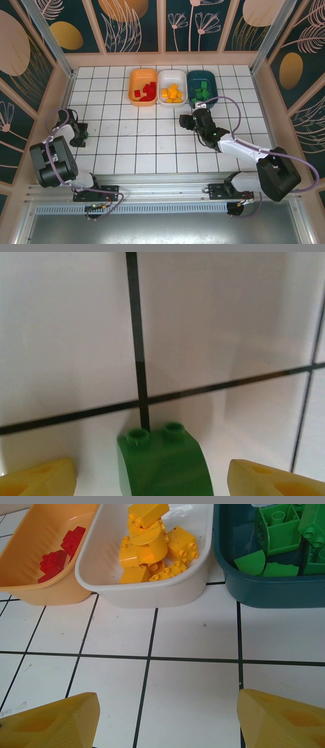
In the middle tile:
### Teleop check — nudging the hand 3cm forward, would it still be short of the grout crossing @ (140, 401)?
no

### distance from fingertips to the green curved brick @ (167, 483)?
Distance is 0.6in.

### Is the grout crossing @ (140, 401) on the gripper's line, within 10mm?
no

